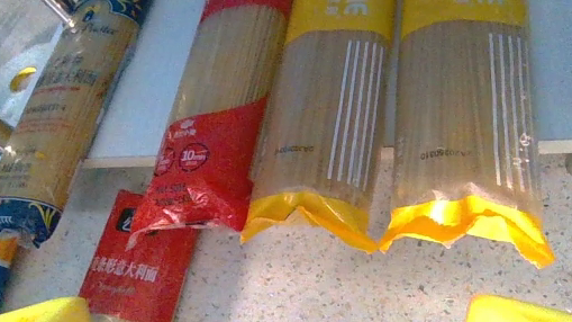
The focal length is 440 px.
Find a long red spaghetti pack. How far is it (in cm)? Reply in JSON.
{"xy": [199, 187], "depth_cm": 26.5}
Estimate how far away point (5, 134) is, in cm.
38.1
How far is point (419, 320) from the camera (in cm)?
28.5
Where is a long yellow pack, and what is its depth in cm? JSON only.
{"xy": [315, 167], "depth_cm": 25.2}
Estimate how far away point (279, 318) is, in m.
0.313
